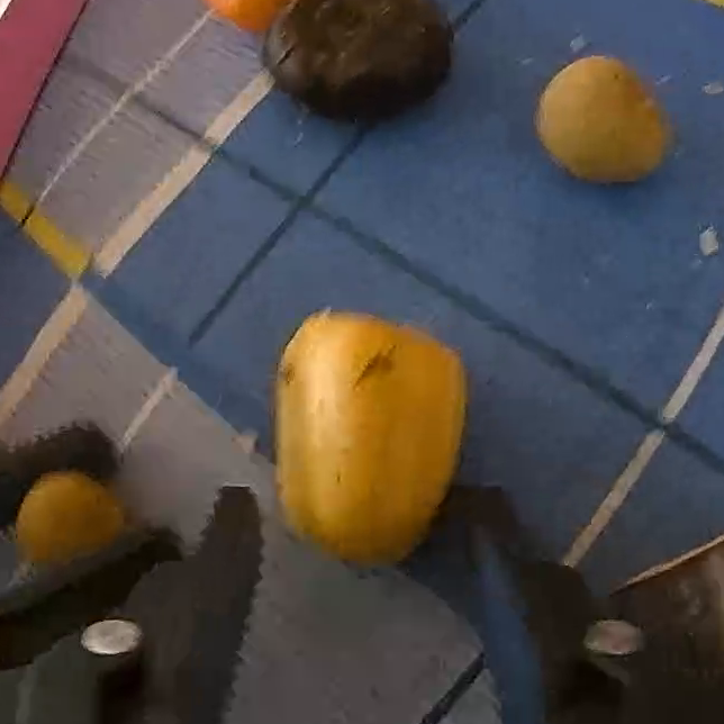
The camera depth at the yellow fruit at (x=372, y=400) is 11.1 cm.
The real-world width of the yellow fruit at (x=372, y=400) is close to 3.2 cm.
